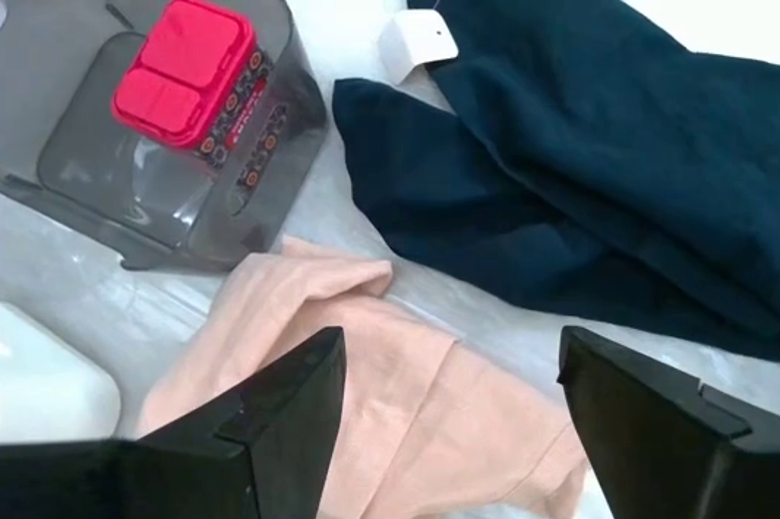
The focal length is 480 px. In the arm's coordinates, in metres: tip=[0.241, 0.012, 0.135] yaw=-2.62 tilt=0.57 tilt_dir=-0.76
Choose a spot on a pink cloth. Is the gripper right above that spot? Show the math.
Pink cloth: pixel (362, 367)
Going straight down, the gripper lands at: (478, 349)
Error right in the image ≈ -0.055 m
Error up in the image ≈ -0.009 m
Image right, in the arm's axes = (cos(yaw), sin(yaw)) = (cos(-2.62), sin(-2.62)) = (-0.867, -0.498)
Image up, in the arm's axes = (-sin(yaw), cos(yaw)) = (0.498, -0.867)
Move = error right · image right + error up · image up = -0.055 · (-0.867, -0.498) + (-0.009) · (0.498, -0.867) = (0.043, 0.035) m
Goal = tip + move = (0.241, 0.012) + (0.043, 0.035) = (0.284, 0.047) m
Distance to move = √(0.043² + 0.035²) = 0.055 m
Lined up (within 0.02 m)? 0.055 ≥ 0.02, so no
